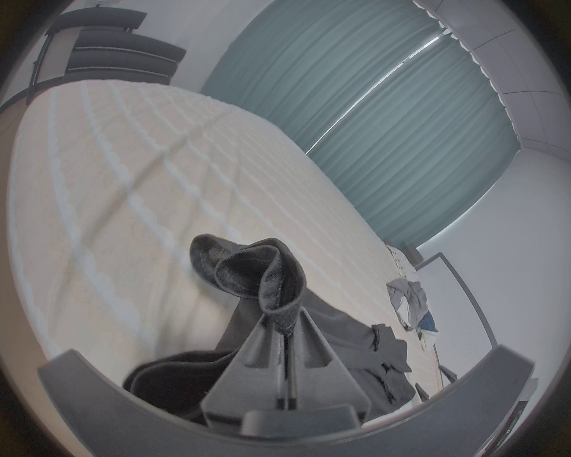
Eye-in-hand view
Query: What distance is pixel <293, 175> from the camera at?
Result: About 54.7 cm
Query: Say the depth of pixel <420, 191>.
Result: About 127.4 cm
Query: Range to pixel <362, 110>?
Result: About 115.0 cm
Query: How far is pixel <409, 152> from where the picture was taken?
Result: About 116.2 cm
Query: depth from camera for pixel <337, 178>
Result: About 151.7 cm
